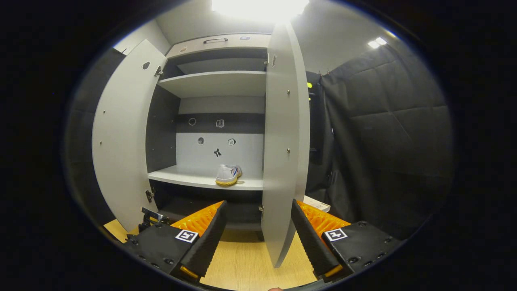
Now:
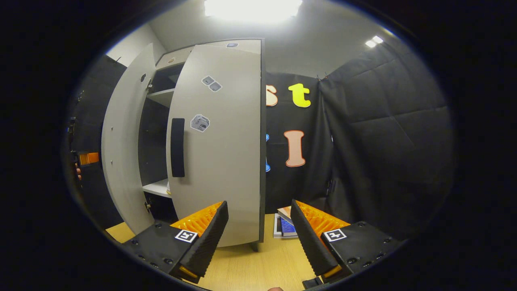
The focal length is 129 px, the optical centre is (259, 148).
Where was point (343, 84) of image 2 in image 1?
[345, 80]
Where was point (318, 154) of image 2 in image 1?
[318, 146]
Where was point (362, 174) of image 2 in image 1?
[361, 166]
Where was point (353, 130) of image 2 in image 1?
[353, 124]
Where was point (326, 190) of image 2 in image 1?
[327, 181]
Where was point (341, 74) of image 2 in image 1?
[343, 71]
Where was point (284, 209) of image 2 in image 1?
hidden
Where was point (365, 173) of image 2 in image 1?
[364, 164]
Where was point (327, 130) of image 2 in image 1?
[328, 123]
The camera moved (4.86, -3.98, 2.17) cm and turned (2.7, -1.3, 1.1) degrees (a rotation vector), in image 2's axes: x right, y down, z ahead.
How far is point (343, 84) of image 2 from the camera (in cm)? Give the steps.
Same point in image 1: (345, 80)
Lens distortion: too large to triangulate
Estimated depth ~ 75.0 cm
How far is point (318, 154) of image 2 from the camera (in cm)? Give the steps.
Same point in image 1: (318, 146)
Lens distortion: small
Corrected for the turn = (318, 146) rotated by (-2.7, 1.3, -1.1) degrees = (322, 151)
Disparity in x = 322 - 318 = 4 px, too small to triangulate
Estimated depth ~ 107.5 cm
